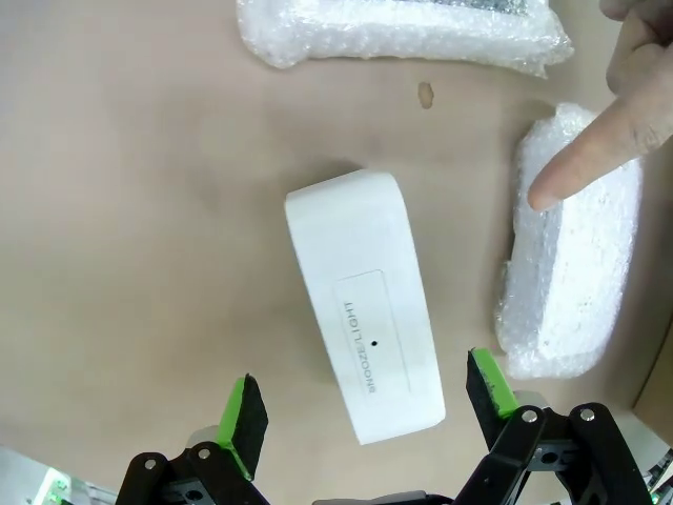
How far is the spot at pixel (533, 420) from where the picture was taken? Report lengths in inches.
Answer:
~3.4in
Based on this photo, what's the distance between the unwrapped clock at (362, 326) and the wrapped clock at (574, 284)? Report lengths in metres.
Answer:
~0.132m
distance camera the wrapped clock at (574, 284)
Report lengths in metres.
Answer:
~0.190m
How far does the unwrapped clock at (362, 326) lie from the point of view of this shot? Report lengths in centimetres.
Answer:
~15.9cm
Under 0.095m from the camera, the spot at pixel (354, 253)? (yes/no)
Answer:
No
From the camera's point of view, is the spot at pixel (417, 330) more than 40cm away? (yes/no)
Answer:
No
